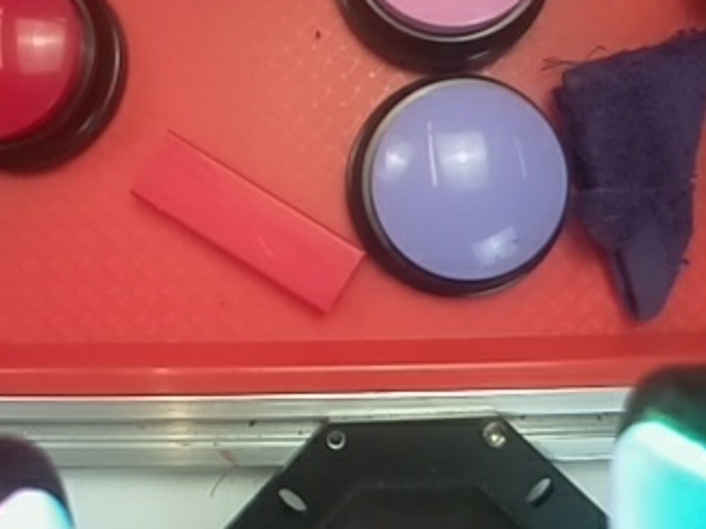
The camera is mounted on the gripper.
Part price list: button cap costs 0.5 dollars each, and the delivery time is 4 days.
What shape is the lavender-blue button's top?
Round and domed
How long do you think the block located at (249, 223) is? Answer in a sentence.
The longest side of the block located at (249, 223) is approximately 9 cm.
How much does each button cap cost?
Each button cap costs 0.5 dollars.
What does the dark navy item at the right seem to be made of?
It seems to be made of fabric with frayed edges.
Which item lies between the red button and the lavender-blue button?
A red rectangular block lies between them.
